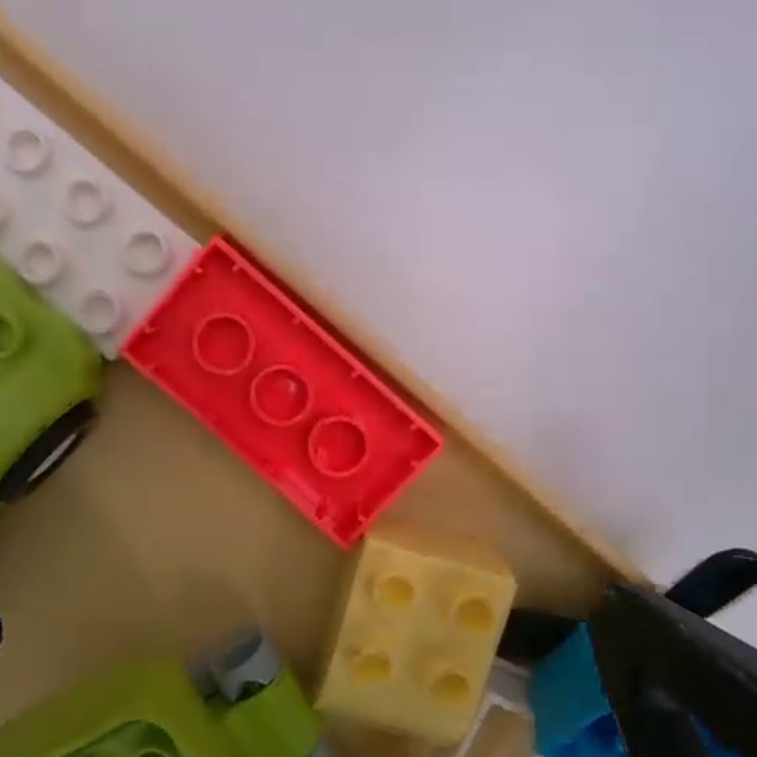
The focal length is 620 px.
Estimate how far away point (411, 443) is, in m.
0.131
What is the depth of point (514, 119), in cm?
13.5
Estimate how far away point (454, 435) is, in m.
0.141
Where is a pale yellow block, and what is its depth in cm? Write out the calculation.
Location: (427, 599)
Edge pixels: (389, 727), (446, 537)
Span in pixels = sqrt((446 - 389)^2 + (727 - 537)^2) = 198 px
True span: about 4.2 cm
Depth = focal length * true span / span in pixels = 620 * 4.2 / 198 = 13.2 cm
